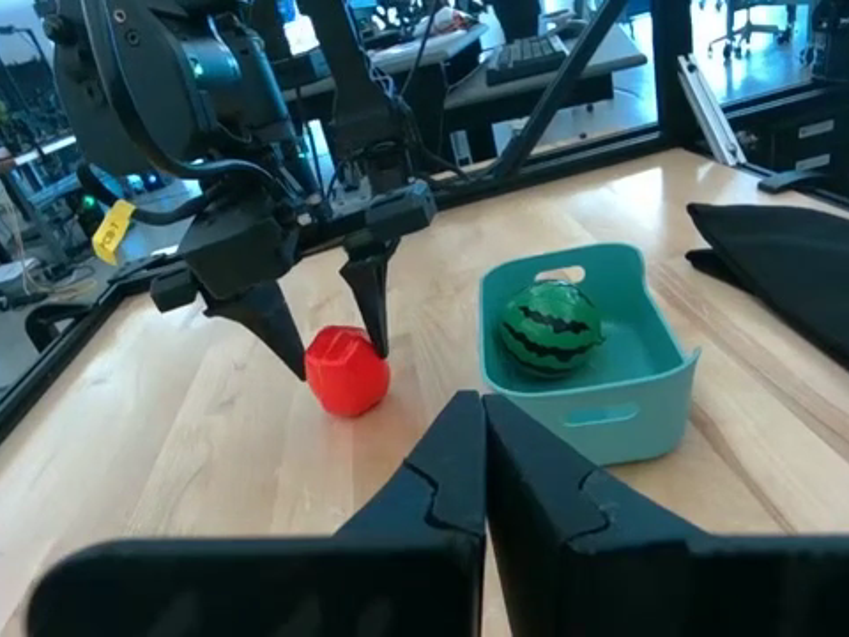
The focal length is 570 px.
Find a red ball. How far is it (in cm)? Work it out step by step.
Pixel: (349, 372)
Endpoints: (319, 333), (370, 408)
Span in pixels = sqrt((370 - 319)^2 + (408 - 333)^2) = 91 px
Actual span ≈ 5.9 cm
Distance from the camera = focal length * actual span / span in pixels = 570 * 5.9 / 91 = 37.0 cm
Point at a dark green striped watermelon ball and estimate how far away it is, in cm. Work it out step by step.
Pixel: (549, 330)
Endpoints: (516, 295), (584, 362)
Span in pixels = sqrt((584 - 516)^2 + (362 - 295)^2) = 95 px
Actual span ≈ 5.8 cm
Distance from the camera = focal length * actual span / span in pixels = 570 * 5.8 / 95 = 34.8 cm
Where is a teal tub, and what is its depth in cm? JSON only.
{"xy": [612, 407], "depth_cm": 27.7}
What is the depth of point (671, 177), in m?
0.627
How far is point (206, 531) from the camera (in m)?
0.320
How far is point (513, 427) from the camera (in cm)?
8.9
